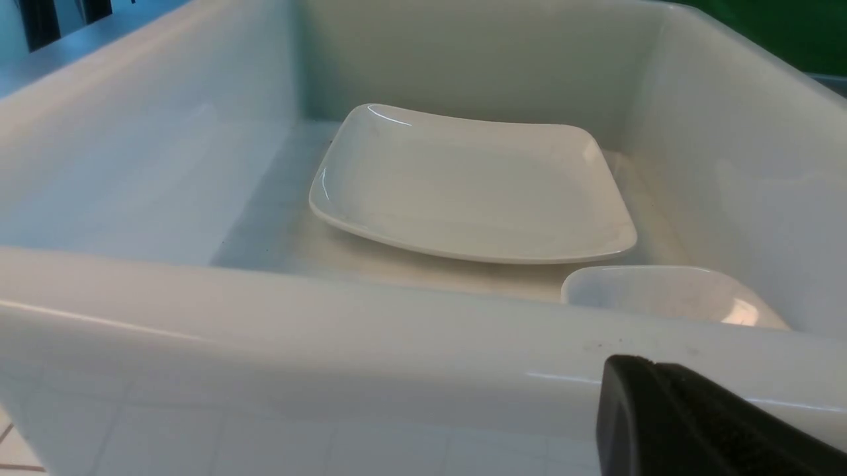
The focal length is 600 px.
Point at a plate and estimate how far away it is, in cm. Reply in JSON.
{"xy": [478, 190], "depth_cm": 46.9}
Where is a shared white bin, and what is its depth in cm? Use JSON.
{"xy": [286, 356], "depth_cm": 11.9}
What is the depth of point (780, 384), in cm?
12.0
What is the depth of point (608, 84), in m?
0.55
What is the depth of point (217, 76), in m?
0.37
